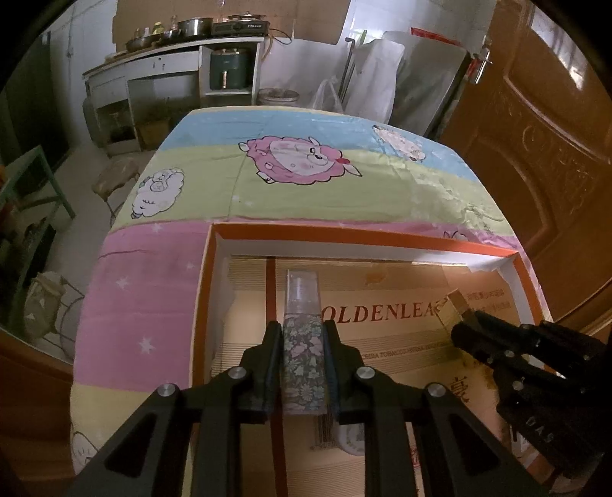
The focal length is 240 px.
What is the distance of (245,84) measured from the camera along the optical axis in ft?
3.499

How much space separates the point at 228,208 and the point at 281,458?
181 mm

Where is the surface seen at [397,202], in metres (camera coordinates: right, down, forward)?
(0.099, -0.067, 0.224)

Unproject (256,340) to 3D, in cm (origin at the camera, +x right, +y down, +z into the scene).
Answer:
(-2.6, 4.1, 12.6)

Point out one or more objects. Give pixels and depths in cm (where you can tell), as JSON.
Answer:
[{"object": "sheep-patterned cloth", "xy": [298, 164], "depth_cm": 23.2}, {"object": "wooden door", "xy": [542, 134]}, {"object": "floral spray bottle", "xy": [303, 344], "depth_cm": 10.8}, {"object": "orange-rimmed box", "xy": [344, 234], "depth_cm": 14.6}]

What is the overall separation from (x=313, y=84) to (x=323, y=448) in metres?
1.945

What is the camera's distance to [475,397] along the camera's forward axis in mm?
120

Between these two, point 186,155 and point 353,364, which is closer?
point 353,364

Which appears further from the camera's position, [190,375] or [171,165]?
[171,165]

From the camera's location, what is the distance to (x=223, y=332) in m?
0.125

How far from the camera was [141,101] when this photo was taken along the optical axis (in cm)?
99.0

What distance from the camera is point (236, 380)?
0.239 feet

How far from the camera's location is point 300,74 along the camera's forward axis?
1.294 metres

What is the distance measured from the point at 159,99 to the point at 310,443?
194.1 cm

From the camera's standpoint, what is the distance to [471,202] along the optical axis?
274 mm

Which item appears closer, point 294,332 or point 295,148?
point 294,332

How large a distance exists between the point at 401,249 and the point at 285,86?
5.958 feet

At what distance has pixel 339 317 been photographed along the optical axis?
14.2 centimetres
